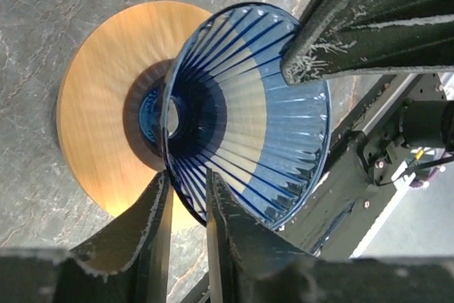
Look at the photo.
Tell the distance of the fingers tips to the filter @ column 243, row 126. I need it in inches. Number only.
2.7

